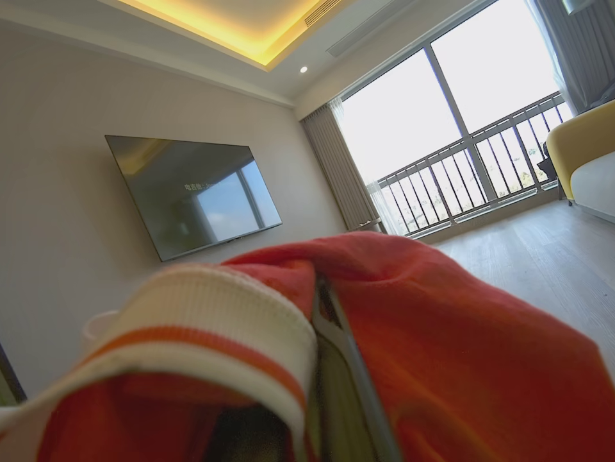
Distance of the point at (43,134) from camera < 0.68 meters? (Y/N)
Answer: N
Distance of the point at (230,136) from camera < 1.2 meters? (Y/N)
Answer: N
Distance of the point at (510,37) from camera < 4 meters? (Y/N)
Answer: Y
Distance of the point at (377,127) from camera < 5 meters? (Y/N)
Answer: Y
